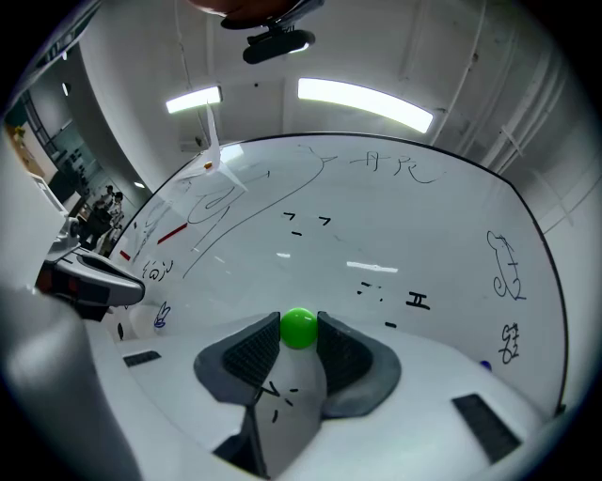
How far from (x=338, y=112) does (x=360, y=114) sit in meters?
0.30

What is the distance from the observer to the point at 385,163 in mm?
220

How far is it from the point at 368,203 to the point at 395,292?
0.372ft

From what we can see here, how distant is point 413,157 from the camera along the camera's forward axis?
228mm

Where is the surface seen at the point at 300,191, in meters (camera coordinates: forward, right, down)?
(0.204, -0.002, -0.074)

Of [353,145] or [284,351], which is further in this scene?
[353,145]

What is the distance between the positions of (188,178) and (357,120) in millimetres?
2101

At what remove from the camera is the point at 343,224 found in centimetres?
15.7

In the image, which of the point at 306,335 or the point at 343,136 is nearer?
the point at 306,335

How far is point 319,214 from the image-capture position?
0.17 m

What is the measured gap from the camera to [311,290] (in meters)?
0.12

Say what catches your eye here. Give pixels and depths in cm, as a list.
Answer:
- magnet (299, 332): 10.5 cm

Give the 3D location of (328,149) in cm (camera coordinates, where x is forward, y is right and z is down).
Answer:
(27.7, 6.0, -20.0)

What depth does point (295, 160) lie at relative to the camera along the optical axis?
0.881 feet

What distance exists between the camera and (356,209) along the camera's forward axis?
167mm

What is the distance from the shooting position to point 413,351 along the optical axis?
0.250 ft

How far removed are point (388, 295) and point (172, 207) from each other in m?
0.44

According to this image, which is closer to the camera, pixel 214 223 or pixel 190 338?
pixel 190 338
